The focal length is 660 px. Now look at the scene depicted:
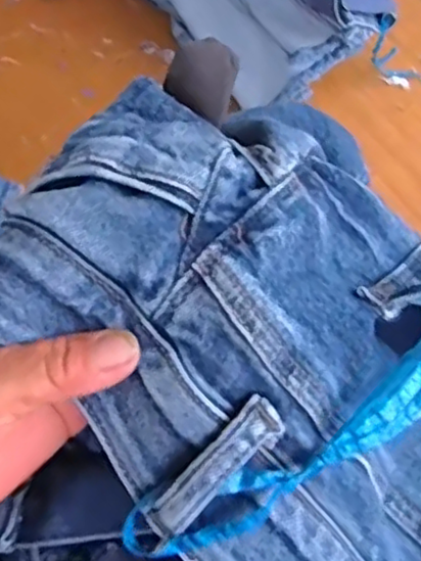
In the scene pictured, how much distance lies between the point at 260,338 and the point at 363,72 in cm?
76.7

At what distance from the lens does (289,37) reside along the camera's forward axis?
0.826 meters

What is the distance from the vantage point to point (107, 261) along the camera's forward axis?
236 millimetres

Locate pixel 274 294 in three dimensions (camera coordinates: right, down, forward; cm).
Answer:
(2.3, 0.4, 23.5)

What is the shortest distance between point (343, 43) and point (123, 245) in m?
0.693

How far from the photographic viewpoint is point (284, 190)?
0.247 metres

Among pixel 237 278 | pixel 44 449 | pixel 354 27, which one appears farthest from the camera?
pixel 354 27

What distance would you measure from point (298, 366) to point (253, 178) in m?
0.069

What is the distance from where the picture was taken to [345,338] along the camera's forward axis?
0.797ft

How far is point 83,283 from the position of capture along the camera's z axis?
0.238 m

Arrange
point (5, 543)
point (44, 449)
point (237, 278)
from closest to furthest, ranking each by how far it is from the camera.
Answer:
point (237, 278) < point (44, 449) < point (5, 543)

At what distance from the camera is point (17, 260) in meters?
0.237

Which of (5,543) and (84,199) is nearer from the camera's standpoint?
(84,199)

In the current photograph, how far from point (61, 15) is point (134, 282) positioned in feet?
2.865

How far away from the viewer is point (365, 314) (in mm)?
243

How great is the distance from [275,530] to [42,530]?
106 mm

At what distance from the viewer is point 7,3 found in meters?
0.992

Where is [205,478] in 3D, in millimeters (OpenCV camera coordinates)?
(-1, 63, 235)

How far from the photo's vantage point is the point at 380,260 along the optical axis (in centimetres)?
27.2

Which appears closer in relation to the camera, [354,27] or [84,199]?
[84,199]

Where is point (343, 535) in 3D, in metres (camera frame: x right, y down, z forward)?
(0.050, 0.092, 0.266)

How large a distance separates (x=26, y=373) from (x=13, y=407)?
11 millimetres

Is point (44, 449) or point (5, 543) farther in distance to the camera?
point (5, 543)
